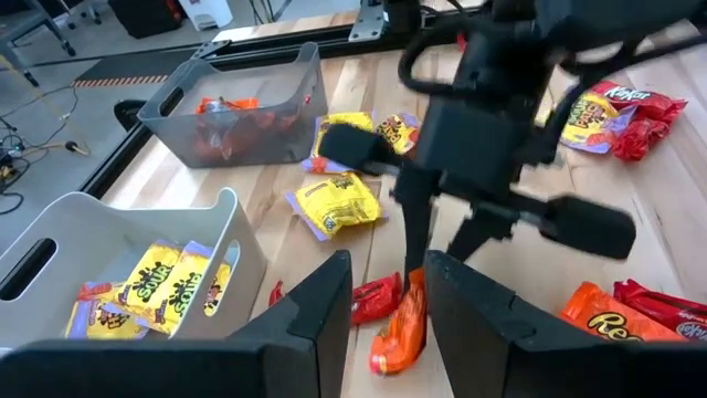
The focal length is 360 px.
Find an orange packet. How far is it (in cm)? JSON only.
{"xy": [401, 338], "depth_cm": 22.4}
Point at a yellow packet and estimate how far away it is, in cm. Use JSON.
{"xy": [335, 203], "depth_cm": 33.5}
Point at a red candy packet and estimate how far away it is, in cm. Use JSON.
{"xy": [681, 314], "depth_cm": 21.3}
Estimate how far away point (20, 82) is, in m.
3.33
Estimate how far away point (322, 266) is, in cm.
9.2
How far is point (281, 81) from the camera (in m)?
0.53
